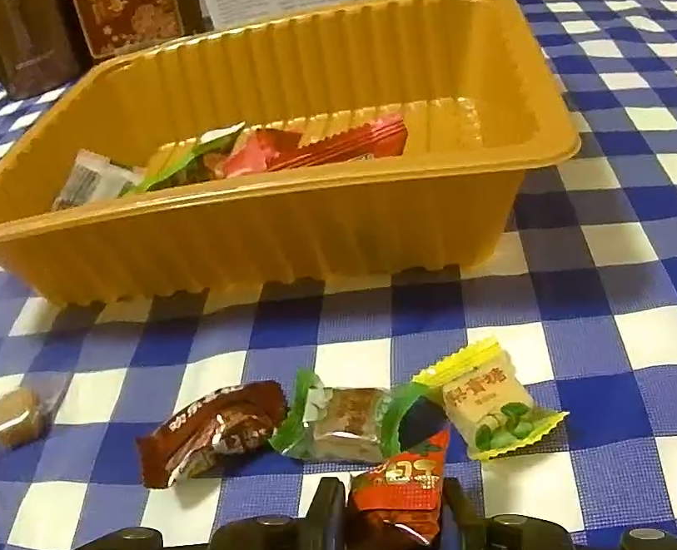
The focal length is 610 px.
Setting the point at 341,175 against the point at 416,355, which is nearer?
the point at 341,175

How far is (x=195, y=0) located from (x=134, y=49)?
3.09 inches

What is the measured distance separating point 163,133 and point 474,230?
0.257m

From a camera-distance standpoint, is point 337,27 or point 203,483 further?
point 337,27

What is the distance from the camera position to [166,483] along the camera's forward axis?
0.184 meters

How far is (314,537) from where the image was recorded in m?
0.094

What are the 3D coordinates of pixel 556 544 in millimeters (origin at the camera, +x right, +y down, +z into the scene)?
(31, 38, 79)

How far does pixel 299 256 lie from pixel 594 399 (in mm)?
126

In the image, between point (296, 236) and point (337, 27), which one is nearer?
point (296, 236)

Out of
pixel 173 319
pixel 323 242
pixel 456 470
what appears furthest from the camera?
pixel 173 319

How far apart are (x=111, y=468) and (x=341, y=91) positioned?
0.856 ft

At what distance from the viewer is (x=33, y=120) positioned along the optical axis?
52.4 cm

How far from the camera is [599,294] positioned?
221 millimetres

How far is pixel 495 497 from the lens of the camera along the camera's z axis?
0.168 m

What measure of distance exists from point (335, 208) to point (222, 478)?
100mm

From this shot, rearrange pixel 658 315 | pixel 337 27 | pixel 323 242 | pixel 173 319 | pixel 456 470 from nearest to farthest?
pixel 456 470
pixel 658 315
pixel 323 242
pixel 173 319
pixel 337 27

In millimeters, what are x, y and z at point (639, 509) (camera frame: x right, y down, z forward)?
(85, 65, 152)

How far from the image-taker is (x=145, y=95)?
1.294 ft

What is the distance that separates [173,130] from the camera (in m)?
0.403

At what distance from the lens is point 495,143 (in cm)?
29.5

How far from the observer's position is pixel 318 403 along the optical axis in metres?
0.192

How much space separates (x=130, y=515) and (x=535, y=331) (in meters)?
0.155

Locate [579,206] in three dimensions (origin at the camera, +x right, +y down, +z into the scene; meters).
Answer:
(0.108, -0.032, 0.265)
